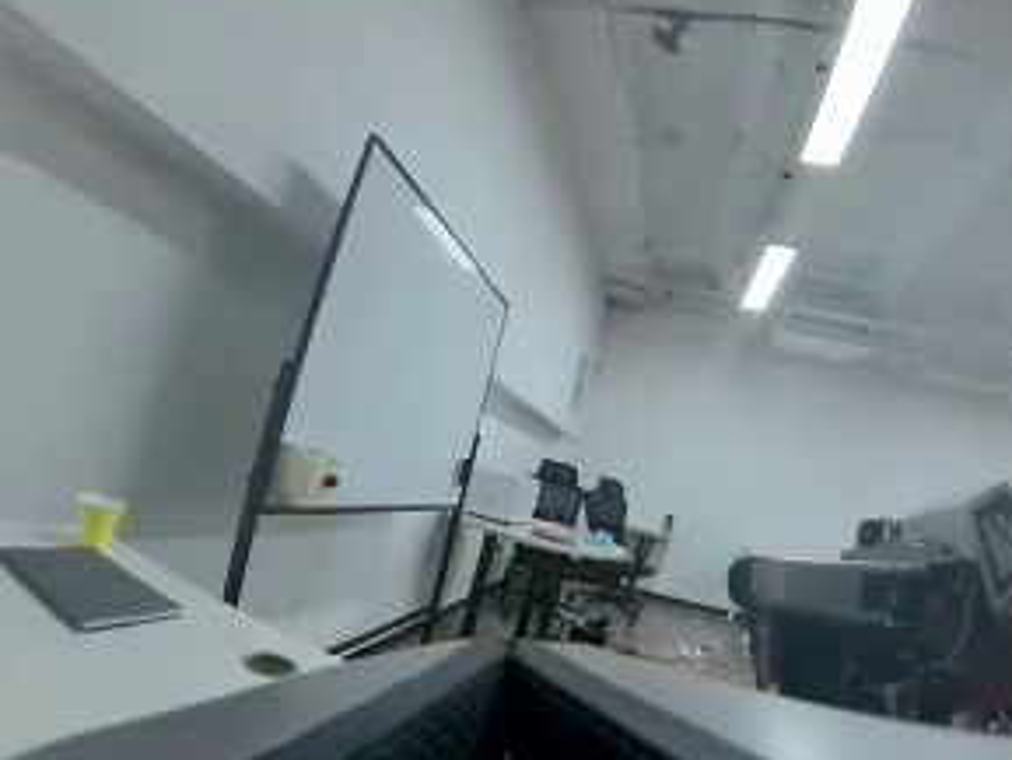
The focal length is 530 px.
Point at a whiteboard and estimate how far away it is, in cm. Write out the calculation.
Location: (407, 320)
Opposite edges: (358, 506), (435, 211)
Size in pixels = √((435 − 358)² + (506 − 211)²) = 305 px
Actual size ≈ 87.4 cm
Depth = focal length × actual size / size in pixels = 530 × 87.4 / 305 = 151.9 cm
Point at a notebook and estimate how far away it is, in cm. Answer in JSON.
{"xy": [71, 579], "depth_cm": 52.6}
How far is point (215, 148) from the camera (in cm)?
91.6
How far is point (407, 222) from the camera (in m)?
1.370
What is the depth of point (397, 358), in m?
1.461
